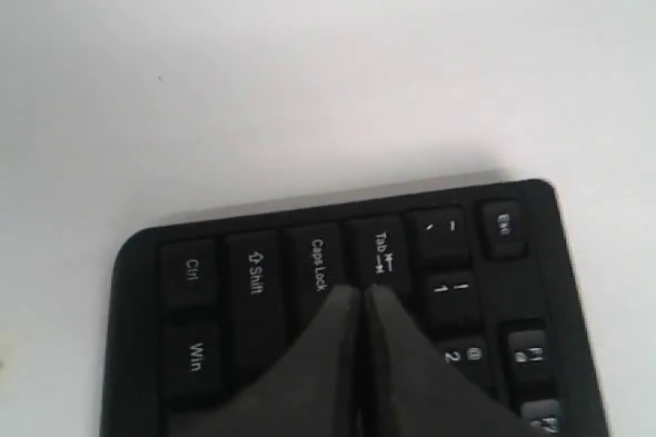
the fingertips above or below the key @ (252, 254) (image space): below
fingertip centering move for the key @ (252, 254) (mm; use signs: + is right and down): -32, -1
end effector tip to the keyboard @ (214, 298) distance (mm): 59
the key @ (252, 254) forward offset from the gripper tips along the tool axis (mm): 48
